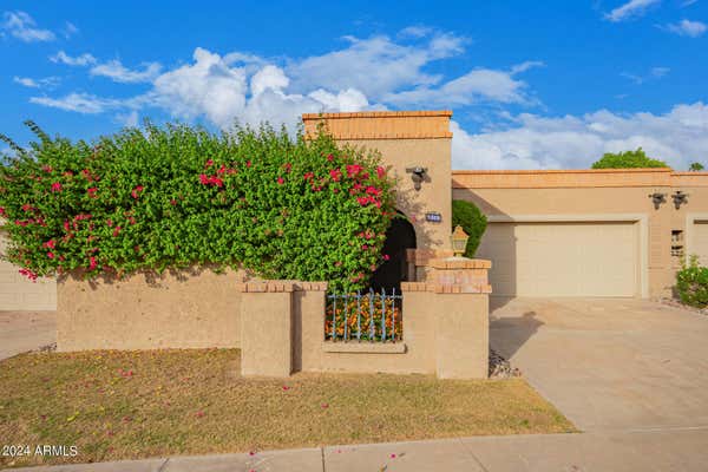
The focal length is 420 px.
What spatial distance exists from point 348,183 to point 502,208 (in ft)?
22.9

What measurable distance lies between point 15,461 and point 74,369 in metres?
2.50

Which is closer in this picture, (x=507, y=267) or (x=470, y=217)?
(x=470, y=217)

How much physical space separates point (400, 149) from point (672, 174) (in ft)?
27.9

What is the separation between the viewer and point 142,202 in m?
6.13

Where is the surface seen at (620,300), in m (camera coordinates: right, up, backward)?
(7.07, -1.71, -11.24)

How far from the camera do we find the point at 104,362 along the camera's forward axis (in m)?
5.98

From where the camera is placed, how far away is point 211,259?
6.32 meters

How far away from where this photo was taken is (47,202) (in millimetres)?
6004

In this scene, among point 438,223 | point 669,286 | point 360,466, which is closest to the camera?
point 360,466

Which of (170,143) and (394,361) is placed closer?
(394,361)

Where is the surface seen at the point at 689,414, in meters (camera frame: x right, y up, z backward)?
(3.31, -1.76, -4.18)

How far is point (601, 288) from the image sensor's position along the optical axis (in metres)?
11.6

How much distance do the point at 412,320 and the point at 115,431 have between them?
3379mm

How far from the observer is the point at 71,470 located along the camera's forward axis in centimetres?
325

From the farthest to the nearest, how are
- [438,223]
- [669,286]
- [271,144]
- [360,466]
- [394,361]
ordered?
[669,286]
[438,223]
[271,144]
[394,361]
[360,466]

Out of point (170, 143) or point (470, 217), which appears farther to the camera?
point (470, 217)

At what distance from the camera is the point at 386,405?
4375 mm

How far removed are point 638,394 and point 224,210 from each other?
5.68 meters

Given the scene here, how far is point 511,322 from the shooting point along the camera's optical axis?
339 inches

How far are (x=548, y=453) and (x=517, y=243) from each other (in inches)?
352

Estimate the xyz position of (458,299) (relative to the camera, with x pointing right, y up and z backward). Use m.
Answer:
(1.28, -0.77, -5.20)

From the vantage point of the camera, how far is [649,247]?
1130cm
